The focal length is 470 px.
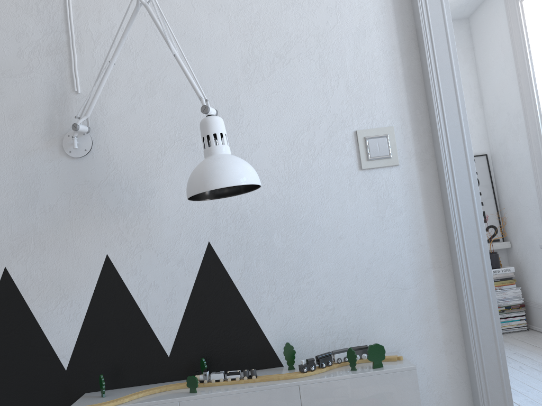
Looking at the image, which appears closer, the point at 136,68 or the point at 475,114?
the point at 136,68

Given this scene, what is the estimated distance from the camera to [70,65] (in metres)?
1.51

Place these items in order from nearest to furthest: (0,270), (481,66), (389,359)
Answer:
(389,359) < (0,270) < (481,66)

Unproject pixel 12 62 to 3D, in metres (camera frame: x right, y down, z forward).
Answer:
(-0.83, -0.46, 1.51)

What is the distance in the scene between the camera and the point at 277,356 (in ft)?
4.77

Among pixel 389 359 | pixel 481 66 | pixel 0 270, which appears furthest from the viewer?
pixel 481 66

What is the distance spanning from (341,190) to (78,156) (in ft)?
2.77

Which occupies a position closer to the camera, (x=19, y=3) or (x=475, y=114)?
(x=19, y=3)

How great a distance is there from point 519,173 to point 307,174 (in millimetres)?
3185

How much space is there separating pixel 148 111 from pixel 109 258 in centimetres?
48

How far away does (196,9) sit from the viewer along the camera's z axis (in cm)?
154

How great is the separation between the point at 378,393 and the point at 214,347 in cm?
50

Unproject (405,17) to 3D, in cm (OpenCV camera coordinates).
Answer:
(45, -63, 155)

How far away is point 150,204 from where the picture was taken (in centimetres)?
148

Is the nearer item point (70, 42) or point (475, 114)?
point (70, 42)

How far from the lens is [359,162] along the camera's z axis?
4.96ft

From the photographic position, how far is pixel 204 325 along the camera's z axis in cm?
146

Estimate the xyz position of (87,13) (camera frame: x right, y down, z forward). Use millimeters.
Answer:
(-598, -631, 1530)

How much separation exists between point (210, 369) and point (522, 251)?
3549mm

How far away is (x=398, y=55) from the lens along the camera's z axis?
154 cm

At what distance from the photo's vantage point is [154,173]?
149 centimetres

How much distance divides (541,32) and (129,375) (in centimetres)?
387

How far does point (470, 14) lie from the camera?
4437 mm
